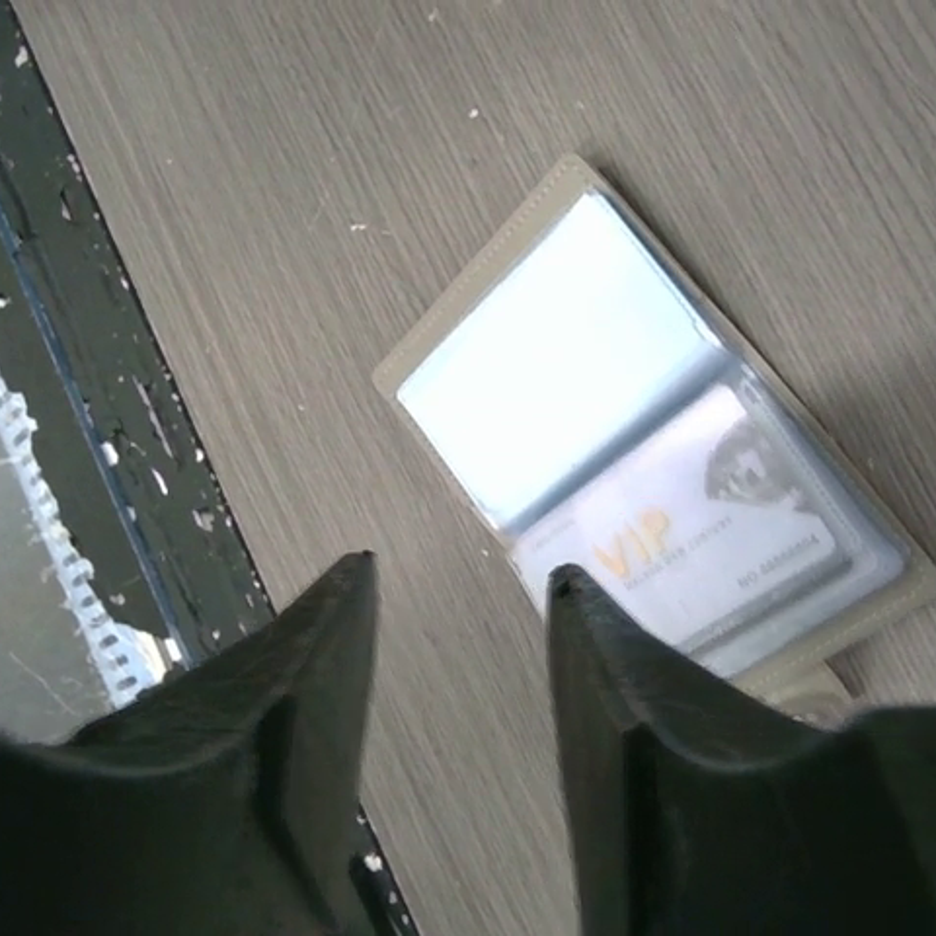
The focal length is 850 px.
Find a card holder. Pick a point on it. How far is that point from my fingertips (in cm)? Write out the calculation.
Where the fingertips would meet: at (458, 581), depth ≈ 14.9 cm
Card holder: at (632, 449), depth ≈ 25.0 cm
Ahead = object depth − fingertip depth = 25.0 − 14.9 = 10.1 cm
Right of the fingertips ≈ 4.9 cm
Down from the fingertips ≈ -2.7 cm
Straight-line distance = √(ahead² + right² + down²) = √(10.1² + 4.9² + (-2.7)²) = 11.5 cm
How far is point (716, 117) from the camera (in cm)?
23.3
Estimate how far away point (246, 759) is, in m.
0.067
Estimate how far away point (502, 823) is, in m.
0.314
